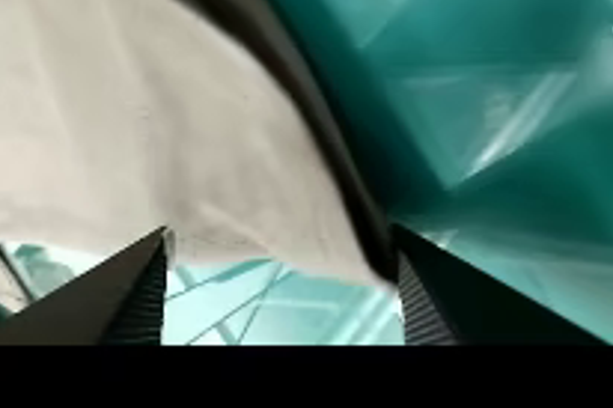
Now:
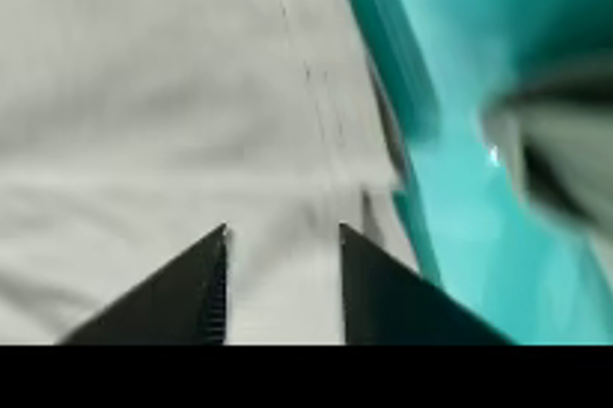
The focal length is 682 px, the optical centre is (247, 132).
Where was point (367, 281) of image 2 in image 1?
on the gripper
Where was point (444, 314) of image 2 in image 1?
on the gripper
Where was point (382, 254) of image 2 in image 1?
on the gripper
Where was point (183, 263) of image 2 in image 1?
on the gripper
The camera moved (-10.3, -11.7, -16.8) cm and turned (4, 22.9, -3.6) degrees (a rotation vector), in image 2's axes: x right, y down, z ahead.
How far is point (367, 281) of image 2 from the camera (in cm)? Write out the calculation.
In image 1: it moves with the camera, so can't triangulate
Depth ≈ 15.6 cm
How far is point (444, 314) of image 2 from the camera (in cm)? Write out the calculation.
In image 1: it moves with the camera, so can't triangulate
Depth ≈ 13.7 cm
